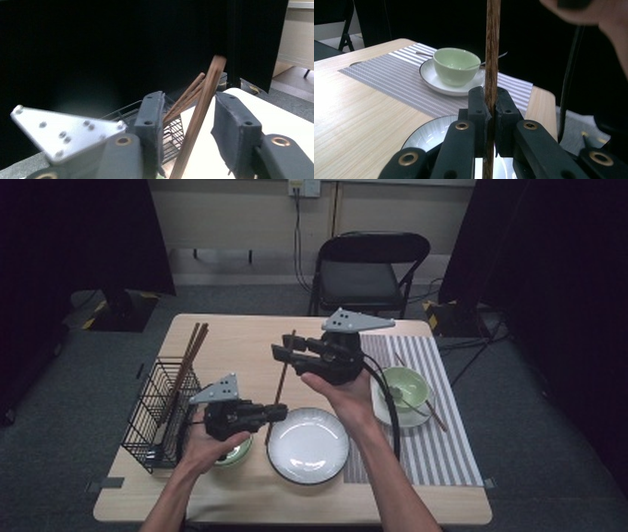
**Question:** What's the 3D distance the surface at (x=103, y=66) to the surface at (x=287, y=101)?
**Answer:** approximately 1.42 m

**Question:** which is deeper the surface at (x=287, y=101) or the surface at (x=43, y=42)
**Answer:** the surface at (x=287, y=101)

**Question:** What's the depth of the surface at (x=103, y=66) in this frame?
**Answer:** approximately 1.22 m

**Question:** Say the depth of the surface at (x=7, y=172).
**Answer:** approximately 1.45 m

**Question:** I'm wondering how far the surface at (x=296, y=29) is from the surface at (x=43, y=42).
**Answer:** approximately 1.64 m

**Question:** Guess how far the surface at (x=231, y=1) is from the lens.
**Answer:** approximately 1.37 m

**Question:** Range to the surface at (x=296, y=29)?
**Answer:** approximately 1.41 m

